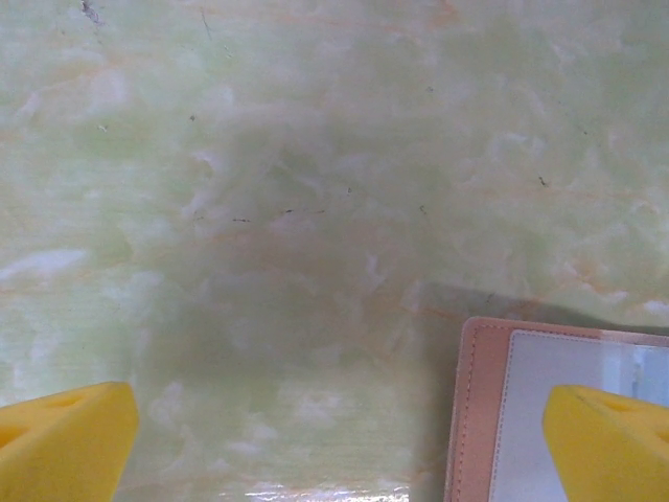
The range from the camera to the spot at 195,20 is 15 centimetres.
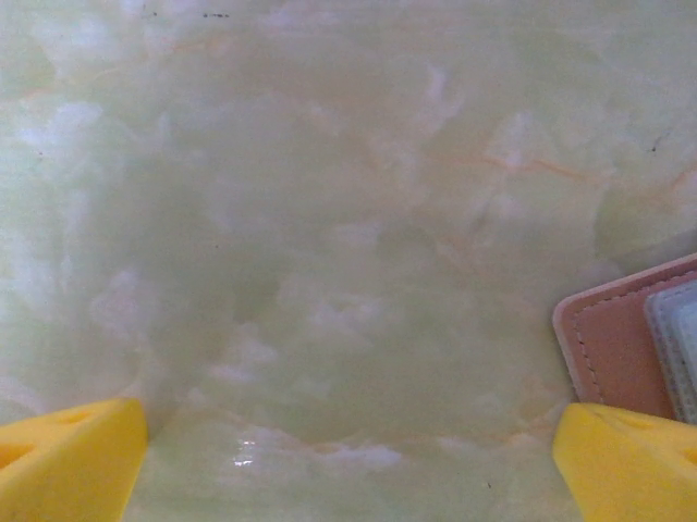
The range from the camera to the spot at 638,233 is 9 centimetres.
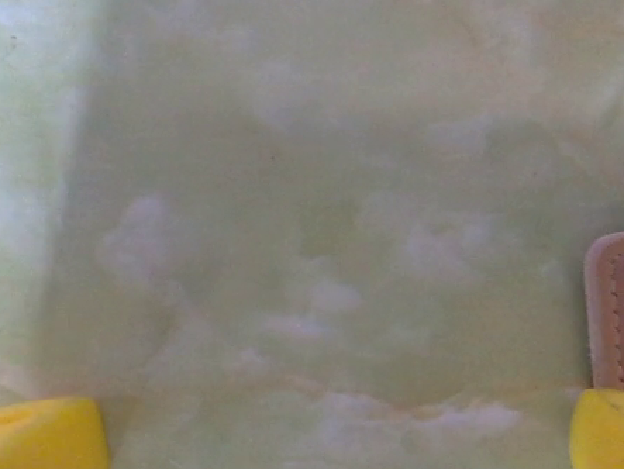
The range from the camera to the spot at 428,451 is 10 centimetres.
